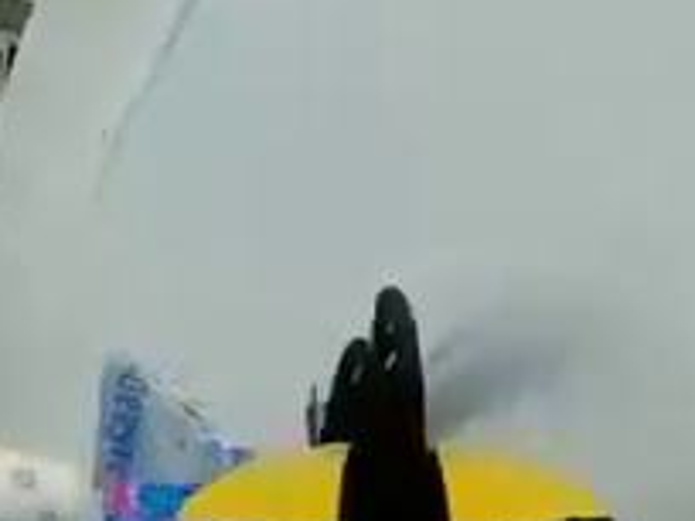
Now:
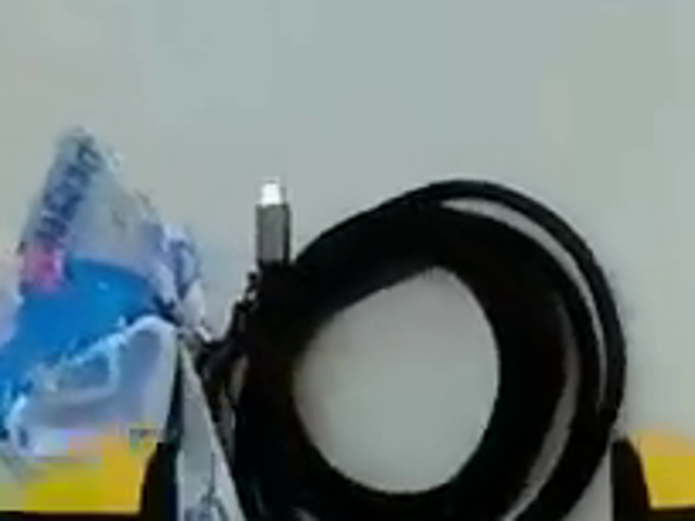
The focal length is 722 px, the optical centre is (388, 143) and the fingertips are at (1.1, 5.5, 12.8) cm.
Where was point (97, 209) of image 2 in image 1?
[155, 434]
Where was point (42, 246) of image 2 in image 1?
[115, 478]
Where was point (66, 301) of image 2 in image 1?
out of view
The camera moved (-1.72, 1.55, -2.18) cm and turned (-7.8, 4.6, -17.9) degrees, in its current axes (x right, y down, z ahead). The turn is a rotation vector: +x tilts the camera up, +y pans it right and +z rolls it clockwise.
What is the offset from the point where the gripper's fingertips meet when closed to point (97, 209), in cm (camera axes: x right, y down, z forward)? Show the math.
In image 1: (155, 434)
Lens distortion: too large to triangulate
Estimated depth ≈ 29.7 cm
Right of the camera ≈ -12.8 cm
Down from the camera ≈ 2.9 cm
From the fingertips = (right, down, depth) − fingertips = (-12.8, 2.9, 29.7) − (1.1, 5.5, 12.8) = (-13.9, -2.6, 16.9) cm
Between the fingers? no
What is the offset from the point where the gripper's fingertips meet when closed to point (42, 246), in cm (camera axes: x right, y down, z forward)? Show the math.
In image 1: (115, 478)
Lens distortion: too large to triangulate
Estimated depth ≈ 30.5 cm
Right of the camera ≈ -16.0 cm
Down from the camera ≈ 4.8 cm
From the fingertips = (right, down, depth) − fingertips = (-16.0, 4.8, 30.5) − (1.1, 5.5, 12.8) = (-17.1, -0.7, 17.7) cm
Between the fingers? no
